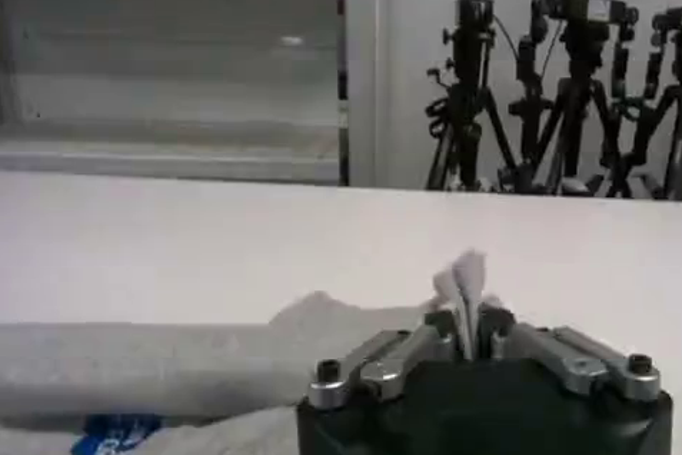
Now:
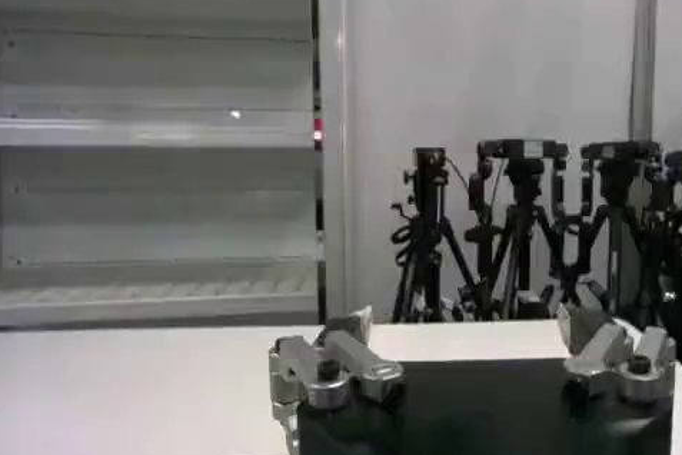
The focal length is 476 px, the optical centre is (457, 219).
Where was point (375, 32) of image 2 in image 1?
out of view
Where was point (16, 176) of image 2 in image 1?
[23, 18]
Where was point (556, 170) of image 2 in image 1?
[621, 42]
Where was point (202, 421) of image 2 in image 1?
[176, 275]
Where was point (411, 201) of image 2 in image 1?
[449, 66]
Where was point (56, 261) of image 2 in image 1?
[75, 116]
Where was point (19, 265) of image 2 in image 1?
[37, 118]
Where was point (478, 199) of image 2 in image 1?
[527, 67]
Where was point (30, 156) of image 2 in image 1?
out of view
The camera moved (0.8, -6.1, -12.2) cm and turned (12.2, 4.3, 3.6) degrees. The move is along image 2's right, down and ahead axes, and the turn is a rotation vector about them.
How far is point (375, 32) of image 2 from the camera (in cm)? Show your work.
Match in image 1: out of view, so can't triangulate
Estimated depth ~ 158.8 cm
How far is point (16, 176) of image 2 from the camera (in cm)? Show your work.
Match in image 1: (23, 18)
Lens distortion: small
Corrected for the turn = (23, 18) rotated by (-12.2, -4.3, -3.6) degrees = (-27, 147)
Shift in x = -27 - 16 = -43 px
Pixels from centre = -27 - 457 = -484 px
Depth = (focal length * move right - pixels from centre * move ahead) / shift = (476 * 0.8 - (-484) * (-12.2)) / (-43) = (380.8 - 5904.8) / (-43) = -5524 / (-43) = 128.5 cm
